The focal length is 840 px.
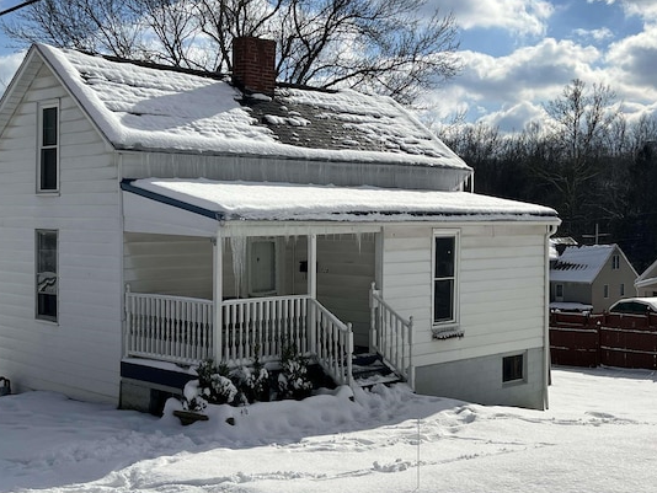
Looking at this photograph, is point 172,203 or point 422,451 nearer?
point 422,451

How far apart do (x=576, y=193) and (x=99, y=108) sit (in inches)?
2066

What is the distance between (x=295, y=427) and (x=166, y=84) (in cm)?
759

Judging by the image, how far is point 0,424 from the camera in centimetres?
1135

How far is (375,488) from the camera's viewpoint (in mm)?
7096

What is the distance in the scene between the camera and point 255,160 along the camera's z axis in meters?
14.4

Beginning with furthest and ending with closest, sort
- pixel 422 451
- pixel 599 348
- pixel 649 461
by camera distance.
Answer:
pixel 599 348, pixel 422 451, pixel 649 461

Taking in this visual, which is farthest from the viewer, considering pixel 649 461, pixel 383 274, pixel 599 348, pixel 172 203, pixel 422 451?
pixel 599 348

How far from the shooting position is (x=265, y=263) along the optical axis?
15.3m

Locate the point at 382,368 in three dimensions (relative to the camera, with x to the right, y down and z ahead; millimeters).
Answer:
(846, 1926, 13300)

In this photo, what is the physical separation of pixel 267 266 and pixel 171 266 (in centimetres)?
240

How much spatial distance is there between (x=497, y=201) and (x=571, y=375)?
9.53m

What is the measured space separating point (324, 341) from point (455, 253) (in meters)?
3.43

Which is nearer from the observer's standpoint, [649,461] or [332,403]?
[649,461]

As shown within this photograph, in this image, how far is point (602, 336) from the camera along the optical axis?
2703 centimetres

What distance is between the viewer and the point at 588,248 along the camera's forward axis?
50947mm

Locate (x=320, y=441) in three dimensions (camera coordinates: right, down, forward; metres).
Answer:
(-0.10, 2.32, 9.98)

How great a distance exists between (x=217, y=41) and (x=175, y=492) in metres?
25.2

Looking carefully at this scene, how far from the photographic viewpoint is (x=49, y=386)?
1429 centimetres

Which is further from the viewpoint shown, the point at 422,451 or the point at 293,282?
the point at 293,282

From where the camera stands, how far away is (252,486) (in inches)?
306

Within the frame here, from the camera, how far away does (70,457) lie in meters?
9.39

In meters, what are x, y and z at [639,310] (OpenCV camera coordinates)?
(13.76, 2.83, 37.34)
